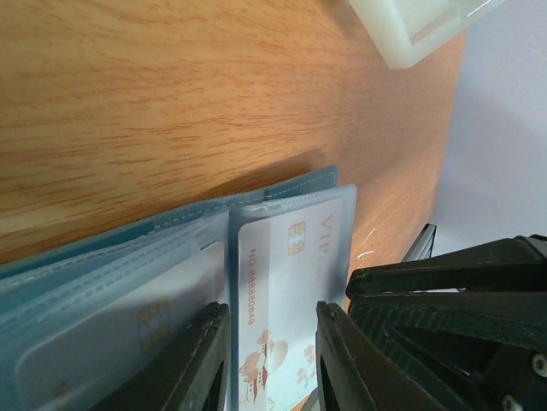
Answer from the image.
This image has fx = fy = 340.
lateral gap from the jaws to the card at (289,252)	0.5 centimetres right
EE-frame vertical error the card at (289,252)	0.6 centimetres up
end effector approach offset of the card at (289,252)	2.7 centimetres
